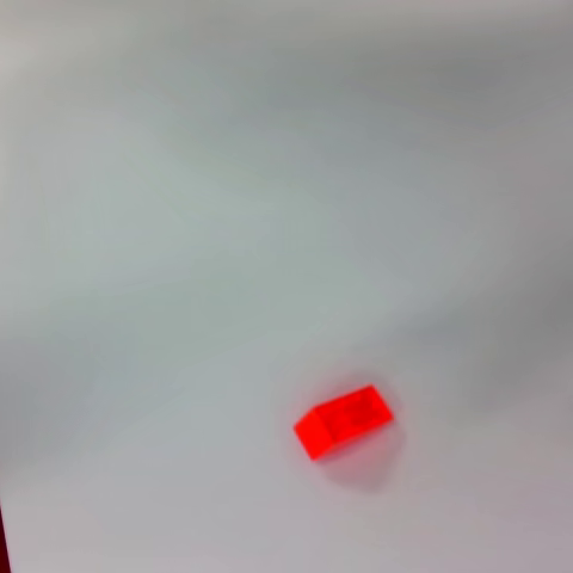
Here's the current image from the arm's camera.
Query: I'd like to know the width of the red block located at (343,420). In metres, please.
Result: roughly 0.016 m
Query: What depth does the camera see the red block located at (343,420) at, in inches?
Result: roughly 10.7 in
